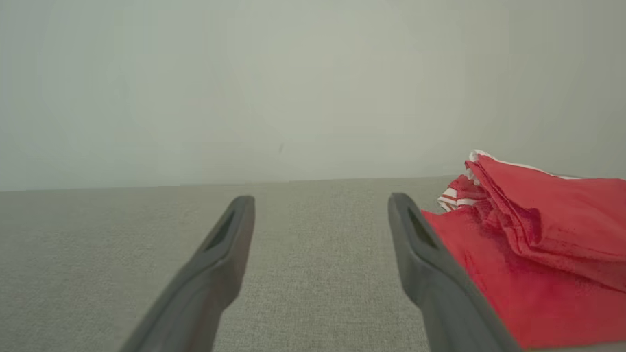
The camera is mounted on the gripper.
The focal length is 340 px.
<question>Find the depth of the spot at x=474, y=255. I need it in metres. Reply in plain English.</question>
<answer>Relative to the camera, the spot at x=474, y=255 sits at a depth of 0.239 m.</answer>
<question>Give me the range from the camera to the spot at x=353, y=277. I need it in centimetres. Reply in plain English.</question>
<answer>In camera coordinates, the spot at x=353, y=277 has a depth of 27.3 cm.</answer>
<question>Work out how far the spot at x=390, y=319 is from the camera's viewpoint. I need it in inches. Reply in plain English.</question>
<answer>In this image, the depth of the spot at x=390, y=319 is roughly 9.2 in.</answer>
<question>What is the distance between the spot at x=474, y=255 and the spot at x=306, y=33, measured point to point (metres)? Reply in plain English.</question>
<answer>The estimated distance from the spot at x=306, y=33 to the spot at x=474, y=255 is 0.442 m.</answer>
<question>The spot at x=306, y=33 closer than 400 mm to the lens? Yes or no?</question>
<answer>no</answer>
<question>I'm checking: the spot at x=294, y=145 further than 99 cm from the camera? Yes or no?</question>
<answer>no</answer>
